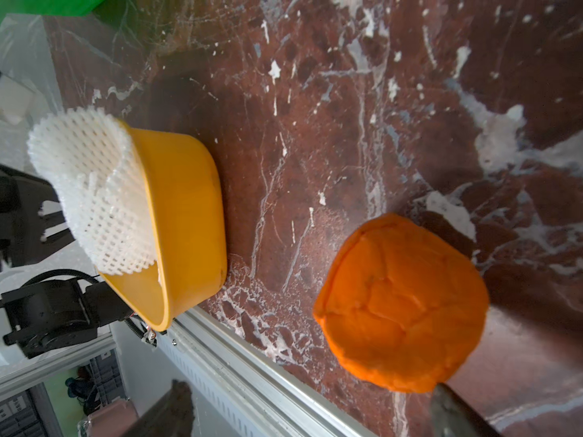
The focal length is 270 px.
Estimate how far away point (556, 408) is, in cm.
11.5
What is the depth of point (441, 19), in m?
0.11
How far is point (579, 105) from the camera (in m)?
0.09
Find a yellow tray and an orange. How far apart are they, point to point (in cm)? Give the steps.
Yellow tray: at (185, 277), depth ≈ 21.1 cm
Orange: at (403, 299), depth ≈ 9.6 cm
Gap across the image ≈ 13.0 cm
Depth gap = 21.1 − 9.6 = 11.5 cm
Distance = √(gap across the image² + depth gap²) = √(13.0² + 11.5²) = 17.4 cm
